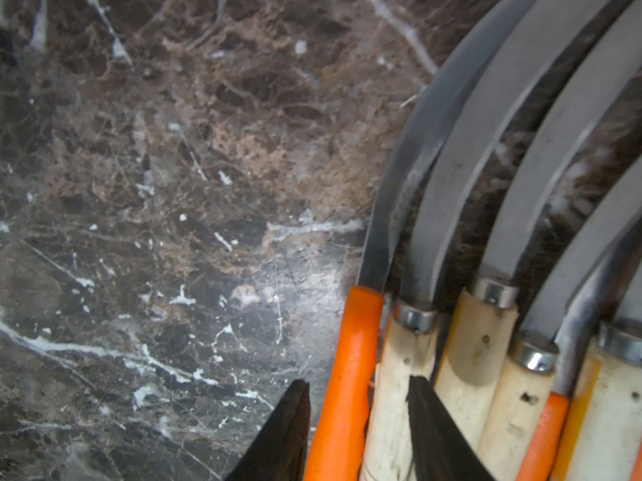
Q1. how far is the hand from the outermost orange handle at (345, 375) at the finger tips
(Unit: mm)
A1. 28 millimetres

